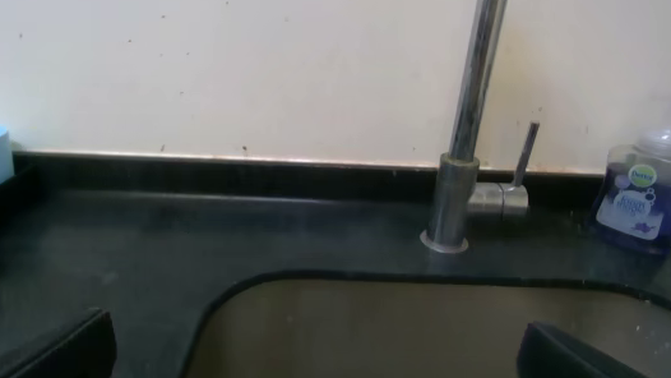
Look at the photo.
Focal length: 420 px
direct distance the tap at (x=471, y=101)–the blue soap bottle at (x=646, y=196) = 21.3 cm.
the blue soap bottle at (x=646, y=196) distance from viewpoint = 42.2 cm.
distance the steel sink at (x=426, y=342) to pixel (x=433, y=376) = 2.5 cm.
